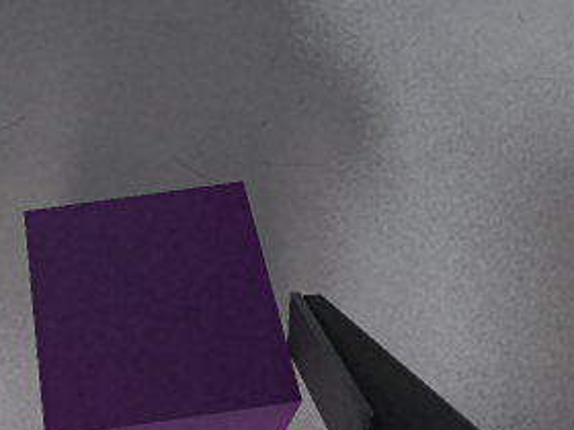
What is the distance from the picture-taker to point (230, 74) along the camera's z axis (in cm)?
17.2

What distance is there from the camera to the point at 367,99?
0.570 ft

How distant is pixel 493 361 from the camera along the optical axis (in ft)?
0.494

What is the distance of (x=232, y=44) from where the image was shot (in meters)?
0.176

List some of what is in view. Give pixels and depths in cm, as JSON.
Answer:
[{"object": "block", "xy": [156, 336], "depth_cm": 10.8}]
